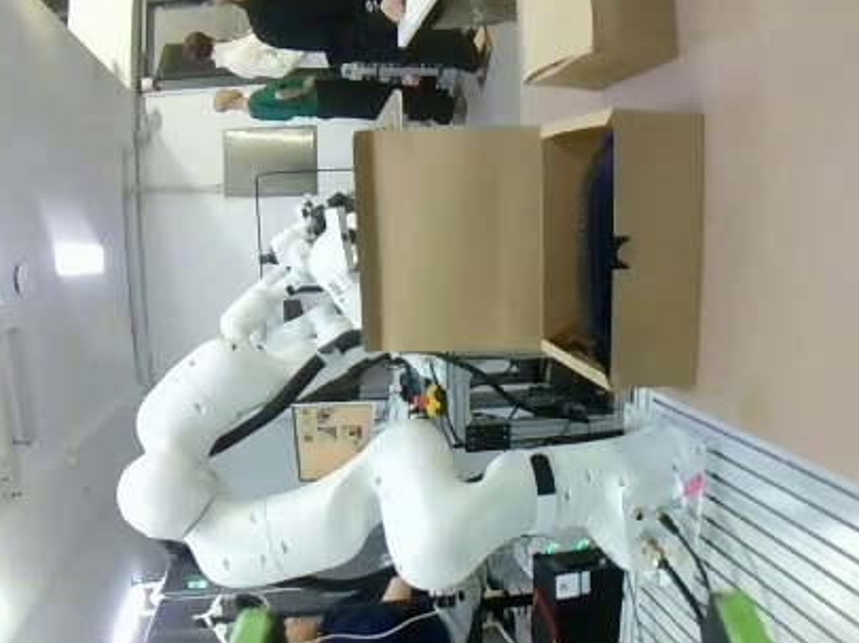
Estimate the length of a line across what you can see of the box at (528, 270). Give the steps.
True size ≈ 24.9 cm
Edges: (528, 127), (528, 350)
Size in pixels = 350 − 127 = 223 px
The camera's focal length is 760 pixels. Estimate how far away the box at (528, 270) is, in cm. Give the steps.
Depth = focal length × true size ÷ size in pixels = 760 × 24.9 ÷ 223 = 84.9 cm
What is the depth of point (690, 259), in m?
0.657
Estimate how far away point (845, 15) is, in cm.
39.9
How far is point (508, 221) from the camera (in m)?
0.823
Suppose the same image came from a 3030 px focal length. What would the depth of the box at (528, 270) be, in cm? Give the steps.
Depth = focal length × true size ÷ size in pixels = 3030 × 24.9 ÷ 223 = 338.3 cm
